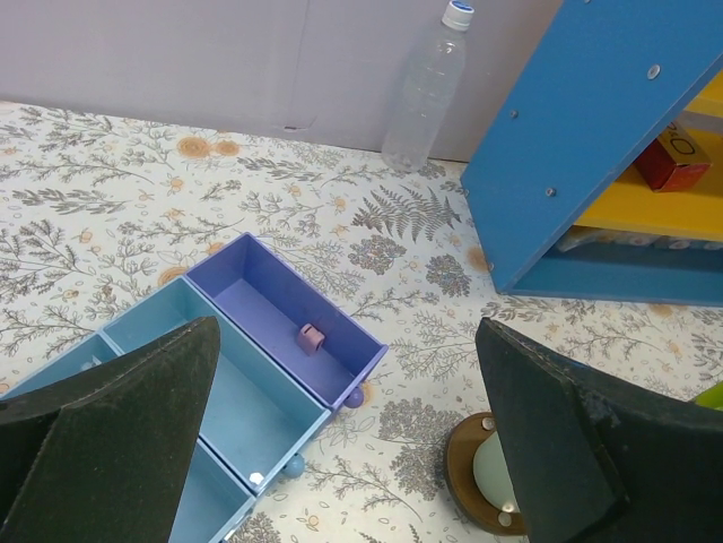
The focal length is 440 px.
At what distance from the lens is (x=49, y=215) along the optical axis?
448 millimetres

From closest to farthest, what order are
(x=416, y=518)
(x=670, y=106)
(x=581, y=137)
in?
(x=670, y=106), (x=416, y=518), (x=581, y=137)

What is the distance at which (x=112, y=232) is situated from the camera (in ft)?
1.49

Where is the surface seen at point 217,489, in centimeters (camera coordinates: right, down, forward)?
(-10.5, 16.5, 34.1)

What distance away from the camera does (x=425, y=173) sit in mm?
637

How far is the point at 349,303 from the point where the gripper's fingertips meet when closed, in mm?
328

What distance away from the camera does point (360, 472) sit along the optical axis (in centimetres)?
38.1

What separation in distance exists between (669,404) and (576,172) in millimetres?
393

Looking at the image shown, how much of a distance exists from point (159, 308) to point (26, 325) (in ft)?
0.41

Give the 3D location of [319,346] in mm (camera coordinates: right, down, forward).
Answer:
(-32, 67, 422)

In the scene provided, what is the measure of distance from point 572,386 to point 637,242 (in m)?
0.66

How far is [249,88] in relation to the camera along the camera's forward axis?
557 mm

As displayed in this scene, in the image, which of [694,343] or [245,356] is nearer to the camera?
[245,356]

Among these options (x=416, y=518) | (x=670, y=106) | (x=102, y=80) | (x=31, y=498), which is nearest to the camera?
(x=31, y=498)

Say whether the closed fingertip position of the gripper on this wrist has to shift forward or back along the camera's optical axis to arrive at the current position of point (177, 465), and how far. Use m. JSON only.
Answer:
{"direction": "back", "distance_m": 0.033}

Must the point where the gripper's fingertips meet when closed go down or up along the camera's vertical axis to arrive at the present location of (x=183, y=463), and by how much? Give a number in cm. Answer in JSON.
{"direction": "down", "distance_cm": 3.3}

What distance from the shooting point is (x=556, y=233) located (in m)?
0.45

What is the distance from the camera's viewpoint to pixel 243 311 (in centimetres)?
43.5

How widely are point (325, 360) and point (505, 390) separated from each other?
1.027ft

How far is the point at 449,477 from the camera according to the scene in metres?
0.37

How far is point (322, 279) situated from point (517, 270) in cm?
22.1

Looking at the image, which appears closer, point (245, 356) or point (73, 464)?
point (73, 464)

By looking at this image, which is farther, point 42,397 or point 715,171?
point 715,171

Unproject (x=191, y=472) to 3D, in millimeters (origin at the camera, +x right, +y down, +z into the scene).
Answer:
(-126, 154, 344)

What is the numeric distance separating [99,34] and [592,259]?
664 millimetres

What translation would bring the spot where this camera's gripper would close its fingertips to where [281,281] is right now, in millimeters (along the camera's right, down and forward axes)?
(-65, -13, 265)

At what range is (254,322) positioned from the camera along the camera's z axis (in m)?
0.43
